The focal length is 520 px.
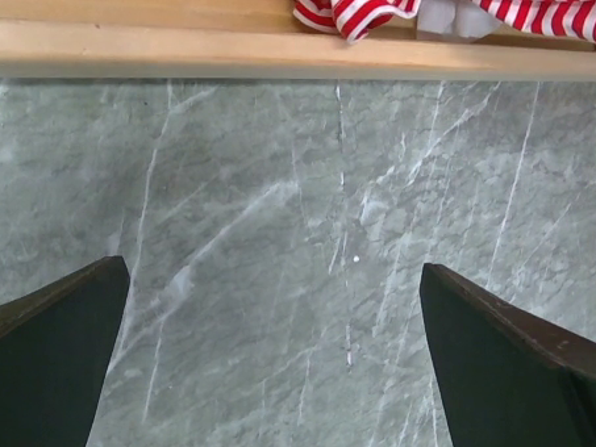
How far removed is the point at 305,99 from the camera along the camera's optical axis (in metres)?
0.316

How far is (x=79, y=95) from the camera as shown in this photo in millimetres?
251

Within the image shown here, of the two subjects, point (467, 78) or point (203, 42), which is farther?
point (467, 78)

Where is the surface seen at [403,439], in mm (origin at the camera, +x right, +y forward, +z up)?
(80, 395, -165)

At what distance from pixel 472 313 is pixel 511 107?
0.356 m

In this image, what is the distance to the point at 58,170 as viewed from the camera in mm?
250

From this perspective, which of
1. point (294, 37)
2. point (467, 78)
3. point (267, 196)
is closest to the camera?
point (294, 37)

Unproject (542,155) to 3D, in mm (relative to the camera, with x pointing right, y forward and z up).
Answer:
(211, 442, 59)

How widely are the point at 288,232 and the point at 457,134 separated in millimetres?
158

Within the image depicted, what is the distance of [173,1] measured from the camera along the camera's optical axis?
0.262 metres

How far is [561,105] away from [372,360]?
279 millimetres

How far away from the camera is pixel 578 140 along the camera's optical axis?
0.467 metres

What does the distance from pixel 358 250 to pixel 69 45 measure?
0.220 meters

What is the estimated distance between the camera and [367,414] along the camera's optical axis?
14.73 inches

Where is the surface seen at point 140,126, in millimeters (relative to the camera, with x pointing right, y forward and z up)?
(-83, 267, 51)

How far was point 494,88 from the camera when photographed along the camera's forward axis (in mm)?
402

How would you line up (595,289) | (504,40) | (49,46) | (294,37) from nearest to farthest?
(49,46), (294,37), (504,40), (595,289)

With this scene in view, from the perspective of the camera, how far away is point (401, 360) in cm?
38.5

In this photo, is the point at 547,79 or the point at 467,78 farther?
the point at 547,79

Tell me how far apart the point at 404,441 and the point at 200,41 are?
0.325 metres

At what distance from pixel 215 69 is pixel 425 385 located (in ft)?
0.948

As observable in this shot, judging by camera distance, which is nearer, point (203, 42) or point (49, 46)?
point (49, 46)

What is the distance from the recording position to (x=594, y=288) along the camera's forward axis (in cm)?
50.7
